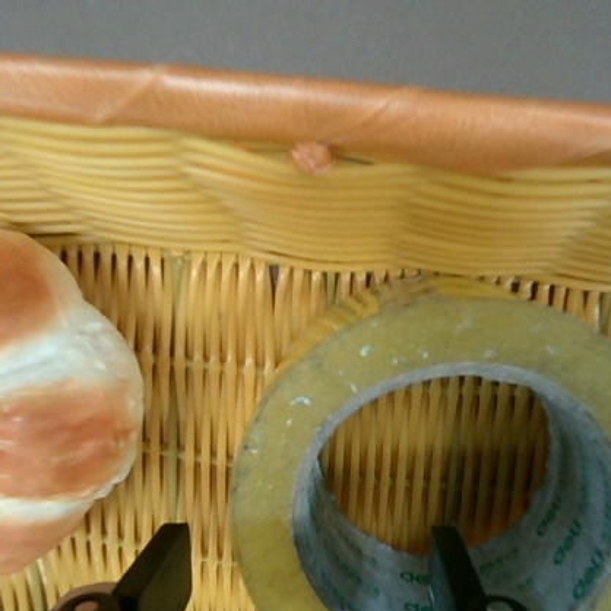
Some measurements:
### One statement says the croissant is right of the image centre; another says it is left. Which should be rejected, the second or the first?
the first

### Splitting the photo into two halves along a vertical line through the gripper, is the croissant found in the right or left part?
left

